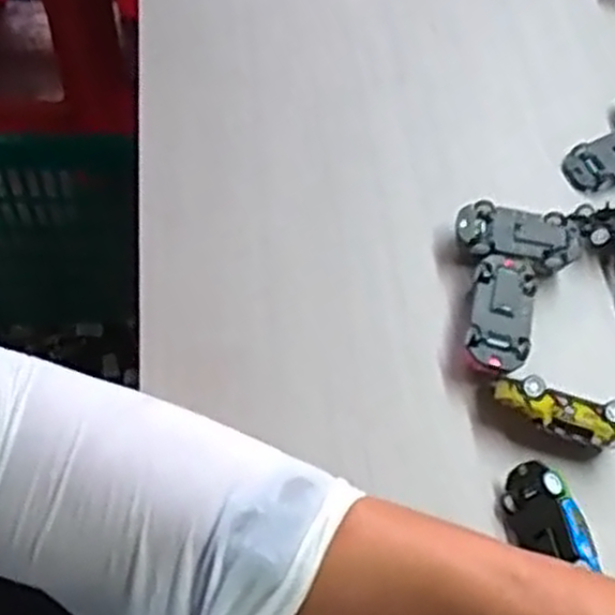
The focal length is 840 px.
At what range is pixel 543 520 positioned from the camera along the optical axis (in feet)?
1.189

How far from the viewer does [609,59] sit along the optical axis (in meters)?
0.538

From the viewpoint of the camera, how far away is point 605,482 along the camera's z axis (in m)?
0.398

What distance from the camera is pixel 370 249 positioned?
437 mm

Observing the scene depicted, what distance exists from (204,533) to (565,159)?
12.24 inches

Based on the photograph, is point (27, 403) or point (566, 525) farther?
point (566, 525)

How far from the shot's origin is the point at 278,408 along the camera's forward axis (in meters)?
0.389

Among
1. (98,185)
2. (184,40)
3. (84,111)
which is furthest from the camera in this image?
(84,111)

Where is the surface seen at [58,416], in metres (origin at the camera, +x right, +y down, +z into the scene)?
(-0.094, 0.041, 0.312)

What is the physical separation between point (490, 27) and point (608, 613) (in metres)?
0.383

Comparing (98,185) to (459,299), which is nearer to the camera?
(459,299)

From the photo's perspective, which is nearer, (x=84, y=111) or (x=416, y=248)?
(x=416, y=248)

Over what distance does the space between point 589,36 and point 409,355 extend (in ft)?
0.885

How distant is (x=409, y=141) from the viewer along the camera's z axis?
476 mm

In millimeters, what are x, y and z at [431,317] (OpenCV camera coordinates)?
(62, 5, 430)

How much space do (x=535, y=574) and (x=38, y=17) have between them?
145.1 cm

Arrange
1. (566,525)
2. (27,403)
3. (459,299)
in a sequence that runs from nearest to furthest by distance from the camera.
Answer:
(27,403) < (566,525) < (459,299)

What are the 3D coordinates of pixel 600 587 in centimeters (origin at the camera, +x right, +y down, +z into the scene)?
(9.7, 9.3, 28.2)

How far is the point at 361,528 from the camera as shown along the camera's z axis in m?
0.300

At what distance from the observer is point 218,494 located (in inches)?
11.96

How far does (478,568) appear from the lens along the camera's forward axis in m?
0.288

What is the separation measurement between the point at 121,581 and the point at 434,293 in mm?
217

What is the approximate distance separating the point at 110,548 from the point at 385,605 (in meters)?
0.101
